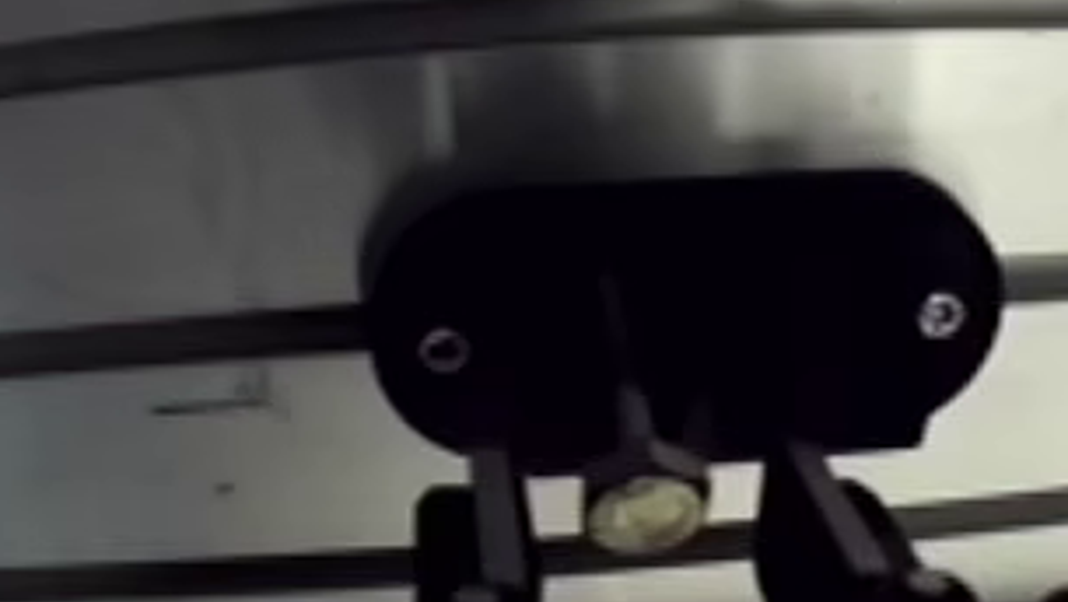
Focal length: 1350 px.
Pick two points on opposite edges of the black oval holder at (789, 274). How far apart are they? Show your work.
True span ≈ 10.4 cm
Opposite edges: (370, 341), (1002, 303)
Apparent span = √((1002 − 370)² + (341 − 303)²) = 633 px
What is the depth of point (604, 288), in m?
0.20
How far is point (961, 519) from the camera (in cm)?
24.4
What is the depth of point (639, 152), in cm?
20.5
